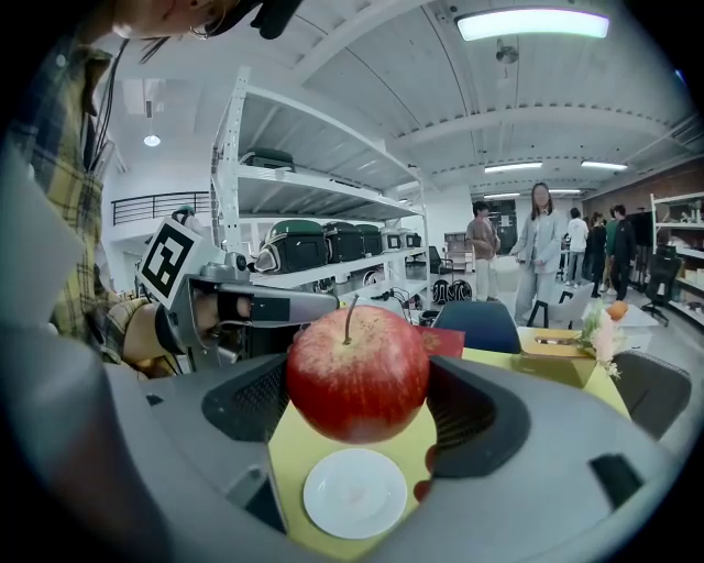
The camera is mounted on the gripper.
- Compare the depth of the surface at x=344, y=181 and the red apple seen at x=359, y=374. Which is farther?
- the surface at x=344, y=181
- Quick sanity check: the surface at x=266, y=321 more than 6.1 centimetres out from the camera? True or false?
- true
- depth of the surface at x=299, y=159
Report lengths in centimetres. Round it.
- 112 centimetres
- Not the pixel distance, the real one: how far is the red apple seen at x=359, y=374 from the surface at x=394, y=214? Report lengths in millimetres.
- 1881 millimetres
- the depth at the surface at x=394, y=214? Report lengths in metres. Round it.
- 1.75 metres
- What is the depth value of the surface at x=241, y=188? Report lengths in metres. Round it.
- 0.56 metres
